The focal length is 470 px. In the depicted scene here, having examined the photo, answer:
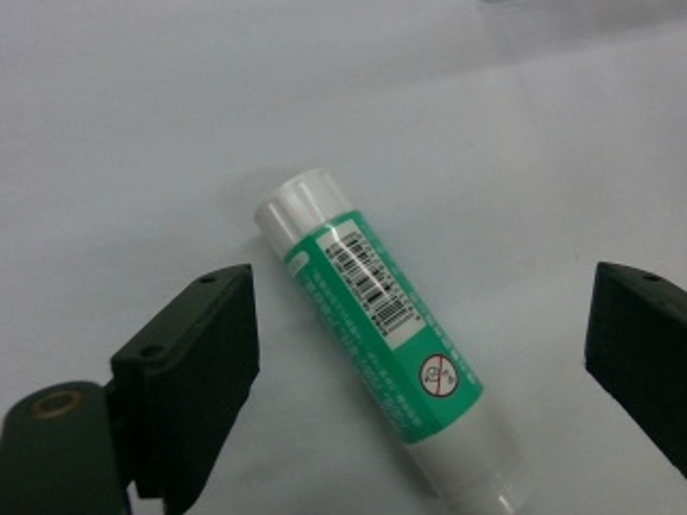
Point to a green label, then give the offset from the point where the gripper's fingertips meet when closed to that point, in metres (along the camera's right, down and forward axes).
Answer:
[385, 346], offset (-0.010, 0.013, -0.003)

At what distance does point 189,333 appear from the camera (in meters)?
0.074

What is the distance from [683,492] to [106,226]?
0.185 meters

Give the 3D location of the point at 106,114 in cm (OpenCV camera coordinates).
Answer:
(-6.8, -4.1, 14.1)

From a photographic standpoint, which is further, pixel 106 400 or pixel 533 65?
pixel 533 65

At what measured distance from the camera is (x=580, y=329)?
0.139 m

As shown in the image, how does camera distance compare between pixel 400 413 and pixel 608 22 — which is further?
pixel 608 22

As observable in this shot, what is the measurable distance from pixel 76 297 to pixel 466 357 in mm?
108

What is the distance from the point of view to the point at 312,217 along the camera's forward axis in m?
0.115

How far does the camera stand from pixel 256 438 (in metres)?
0.124

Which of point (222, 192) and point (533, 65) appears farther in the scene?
point (533, 65)

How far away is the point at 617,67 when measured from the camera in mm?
165

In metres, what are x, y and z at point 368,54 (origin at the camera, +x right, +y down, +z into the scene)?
(0.008, -0.068, 0.155)

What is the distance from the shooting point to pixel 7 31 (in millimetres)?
144

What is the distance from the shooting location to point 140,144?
14.0cm

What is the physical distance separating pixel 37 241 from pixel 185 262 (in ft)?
0.124

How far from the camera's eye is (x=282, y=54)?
0.497 ft

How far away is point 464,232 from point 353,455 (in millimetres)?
73
